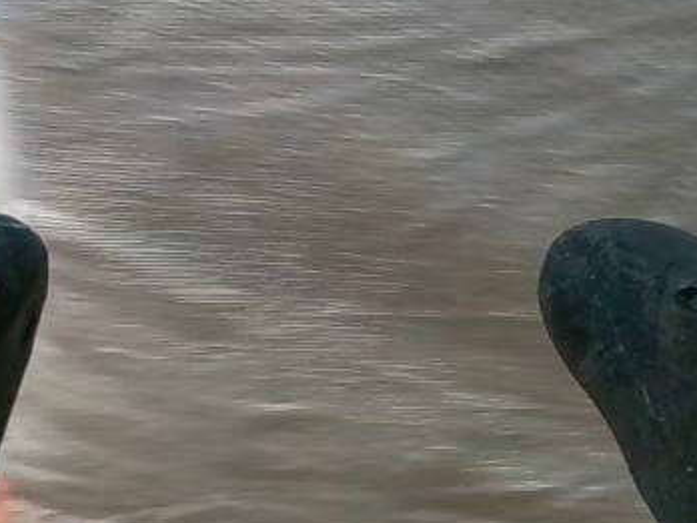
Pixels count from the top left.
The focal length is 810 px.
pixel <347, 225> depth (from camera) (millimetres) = 232
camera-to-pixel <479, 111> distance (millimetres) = 212
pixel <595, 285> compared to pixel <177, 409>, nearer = pixel <595, 285>
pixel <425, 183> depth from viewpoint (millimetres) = 224
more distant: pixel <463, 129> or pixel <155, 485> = pixel <155, 485>
